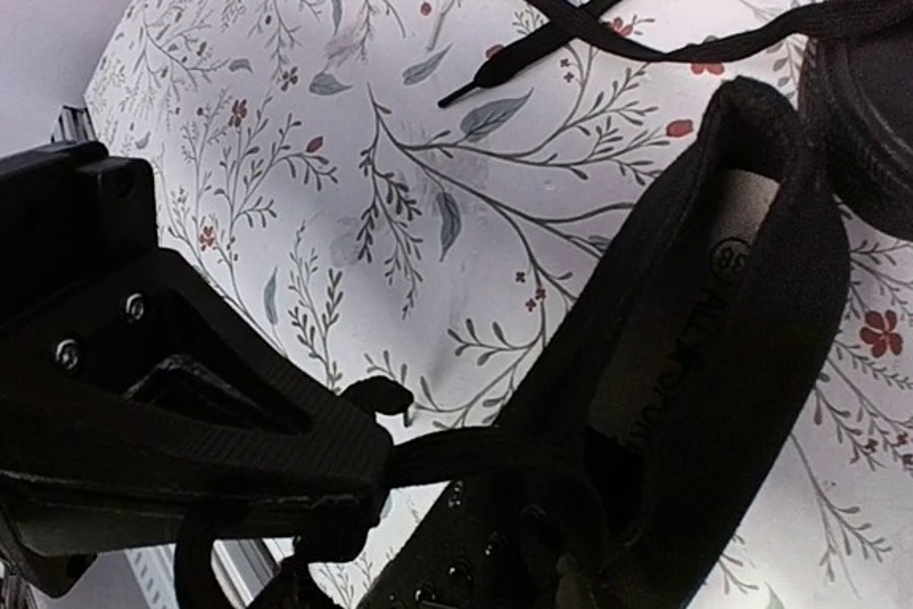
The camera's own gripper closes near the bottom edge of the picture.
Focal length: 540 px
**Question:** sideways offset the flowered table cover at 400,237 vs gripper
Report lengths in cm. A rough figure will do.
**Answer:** 1 cm to the left, approximately.

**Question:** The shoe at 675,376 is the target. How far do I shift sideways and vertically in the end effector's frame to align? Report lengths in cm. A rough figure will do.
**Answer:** You'd move 5 cm to the right and 3 cm up.

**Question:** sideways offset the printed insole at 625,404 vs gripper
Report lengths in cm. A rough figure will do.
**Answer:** 4 cm to the right, approximately.

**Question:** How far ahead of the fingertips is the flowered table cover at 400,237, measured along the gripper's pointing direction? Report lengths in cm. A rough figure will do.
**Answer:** 15 cm ahead.

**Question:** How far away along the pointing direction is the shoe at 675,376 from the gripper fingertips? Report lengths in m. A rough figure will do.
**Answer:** About 0.03 m along the axis.

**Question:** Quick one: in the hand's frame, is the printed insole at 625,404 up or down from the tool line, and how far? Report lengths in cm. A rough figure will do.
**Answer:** Move the gripper 2 cm up.

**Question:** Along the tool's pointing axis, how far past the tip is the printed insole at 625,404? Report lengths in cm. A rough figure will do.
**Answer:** The printed insole at 625,404: 3 cm.

